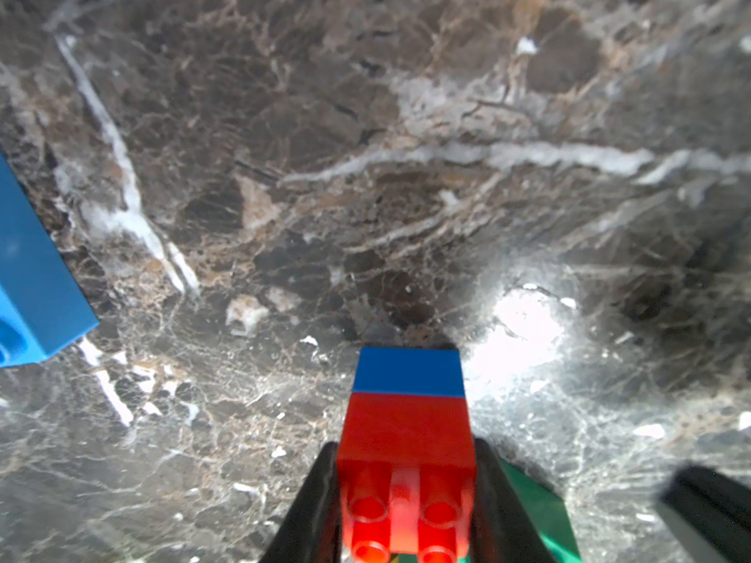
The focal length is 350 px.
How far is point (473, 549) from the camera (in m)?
0.08
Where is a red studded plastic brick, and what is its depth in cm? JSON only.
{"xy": [406, 424], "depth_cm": 8.7}
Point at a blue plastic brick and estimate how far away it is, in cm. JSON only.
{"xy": [409, 369], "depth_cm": 10.4}
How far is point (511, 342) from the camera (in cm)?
10.9
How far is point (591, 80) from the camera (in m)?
0.08
